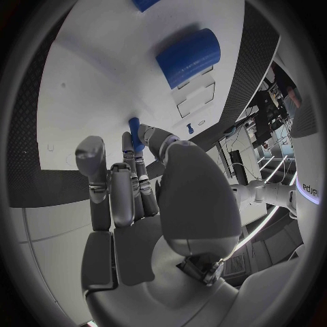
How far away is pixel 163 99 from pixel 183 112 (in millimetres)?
42

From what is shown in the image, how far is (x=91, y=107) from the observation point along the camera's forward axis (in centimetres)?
8.0

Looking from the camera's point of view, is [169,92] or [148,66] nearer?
[148,66]

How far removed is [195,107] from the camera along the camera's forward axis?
0.154 meters

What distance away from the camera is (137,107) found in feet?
0.396

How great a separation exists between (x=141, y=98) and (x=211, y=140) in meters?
0.678

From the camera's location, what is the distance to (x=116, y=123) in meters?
0.124

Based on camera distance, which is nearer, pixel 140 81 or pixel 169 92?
pixel 140 81

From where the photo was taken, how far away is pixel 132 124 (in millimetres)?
127

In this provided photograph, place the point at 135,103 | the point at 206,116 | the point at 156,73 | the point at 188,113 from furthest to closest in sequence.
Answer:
the point at 206,116 > the point at 188,113 > the point at 135,103 > the point at 156,73

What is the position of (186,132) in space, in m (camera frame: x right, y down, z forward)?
(0.081, -0.077, 0.284)

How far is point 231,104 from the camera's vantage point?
0.755 feet

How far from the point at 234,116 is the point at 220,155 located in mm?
610

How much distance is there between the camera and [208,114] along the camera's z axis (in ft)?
0.746

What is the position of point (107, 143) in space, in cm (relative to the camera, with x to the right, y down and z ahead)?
(-10.3, -2.9, 15.6)

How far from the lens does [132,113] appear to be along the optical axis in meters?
0.123

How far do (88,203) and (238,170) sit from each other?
1.629 meters
